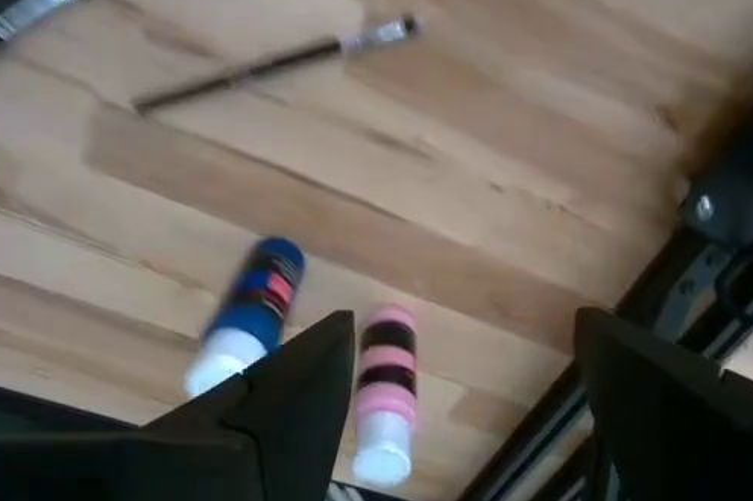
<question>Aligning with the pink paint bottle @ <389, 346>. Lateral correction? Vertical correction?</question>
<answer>Left by 0.031 m; down by 0.094 m.</answer>
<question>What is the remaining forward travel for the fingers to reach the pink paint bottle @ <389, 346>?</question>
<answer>Approximately 0.139 m.</answer>
